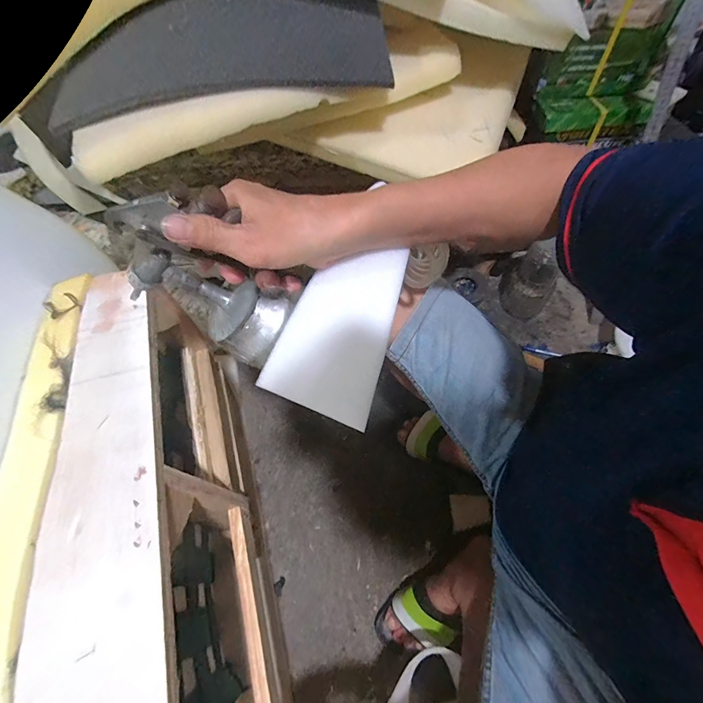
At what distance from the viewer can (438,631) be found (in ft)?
1.758

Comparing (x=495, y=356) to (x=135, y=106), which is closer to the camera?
(x=495, y=356)

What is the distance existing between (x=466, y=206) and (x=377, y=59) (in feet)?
1.237

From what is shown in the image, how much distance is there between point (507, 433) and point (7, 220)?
0.695m

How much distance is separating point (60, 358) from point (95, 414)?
84 mm

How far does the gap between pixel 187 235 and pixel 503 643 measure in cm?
50.7

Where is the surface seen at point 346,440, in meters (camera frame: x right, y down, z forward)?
(-0.007, 0.186, 0.732)

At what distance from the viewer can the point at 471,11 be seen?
53.7cm

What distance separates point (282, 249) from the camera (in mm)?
265

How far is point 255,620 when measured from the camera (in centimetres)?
41.2

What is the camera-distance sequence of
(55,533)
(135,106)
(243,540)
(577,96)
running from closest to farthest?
1. (55,533)
2. (243,540)
3. (135,106)
4. (577,96)

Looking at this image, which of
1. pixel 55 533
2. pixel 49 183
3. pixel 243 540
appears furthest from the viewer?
pixel 49 183

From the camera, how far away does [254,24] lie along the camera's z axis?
541mm

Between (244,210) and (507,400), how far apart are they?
0.390 metres

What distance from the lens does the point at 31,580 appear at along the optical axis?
0.905 ft

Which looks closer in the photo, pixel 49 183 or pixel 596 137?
pixel 596 137

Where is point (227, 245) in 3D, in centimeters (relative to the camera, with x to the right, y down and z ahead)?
(-8.7, -7.5, 26.1)

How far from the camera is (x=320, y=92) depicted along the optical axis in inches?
20.67

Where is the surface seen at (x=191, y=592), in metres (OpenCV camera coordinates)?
(-0.215, 0.328, 0.484)

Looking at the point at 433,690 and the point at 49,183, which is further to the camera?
the point at 49,183

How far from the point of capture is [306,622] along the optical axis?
1.978 ft

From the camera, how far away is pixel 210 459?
477 millimetres

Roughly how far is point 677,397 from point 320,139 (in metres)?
0.653
